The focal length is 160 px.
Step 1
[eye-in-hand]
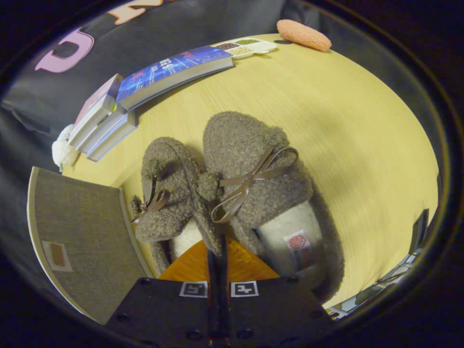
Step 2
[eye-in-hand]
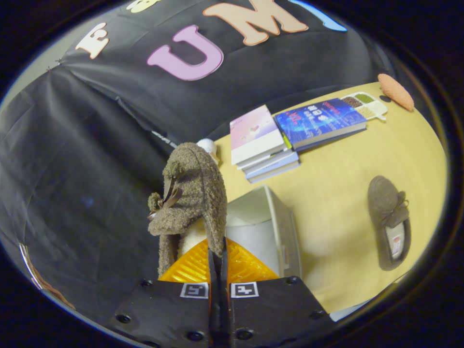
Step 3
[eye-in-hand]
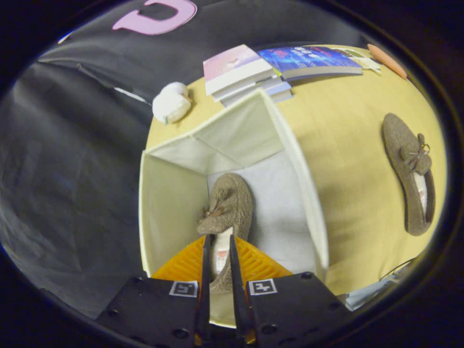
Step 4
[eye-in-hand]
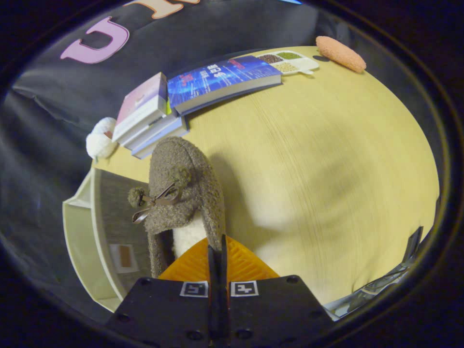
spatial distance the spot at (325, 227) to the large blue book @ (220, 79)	404 millimeters
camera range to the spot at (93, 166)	505 millimeters
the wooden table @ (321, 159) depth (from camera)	242 millimeters
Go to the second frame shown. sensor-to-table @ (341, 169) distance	339 millimeters
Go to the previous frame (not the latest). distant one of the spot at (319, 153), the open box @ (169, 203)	The spot at (319, 153)
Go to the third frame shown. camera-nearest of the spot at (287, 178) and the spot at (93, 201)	The spot at (287, 178)
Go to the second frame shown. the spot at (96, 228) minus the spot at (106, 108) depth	-141 millimeters
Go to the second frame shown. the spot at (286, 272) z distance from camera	160 millimeters
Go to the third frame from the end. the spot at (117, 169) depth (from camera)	568 millimeters
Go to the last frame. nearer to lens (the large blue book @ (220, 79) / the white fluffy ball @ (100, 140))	The large blue book
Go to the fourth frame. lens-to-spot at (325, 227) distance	207 millimeters
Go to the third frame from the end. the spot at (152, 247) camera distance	590 millimeters
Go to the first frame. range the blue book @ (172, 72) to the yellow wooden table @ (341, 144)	336 millimeters
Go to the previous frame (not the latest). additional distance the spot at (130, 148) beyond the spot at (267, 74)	325 millimeters
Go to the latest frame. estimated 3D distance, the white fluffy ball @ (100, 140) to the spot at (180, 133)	320 millimeters
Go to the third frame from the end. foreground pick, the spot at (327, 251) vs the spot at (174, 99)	The spot at (327, 251)
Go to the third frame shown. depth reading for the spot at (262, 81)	276 millimeters
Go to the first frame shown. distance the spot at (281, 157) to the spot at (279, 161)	3 millimeters
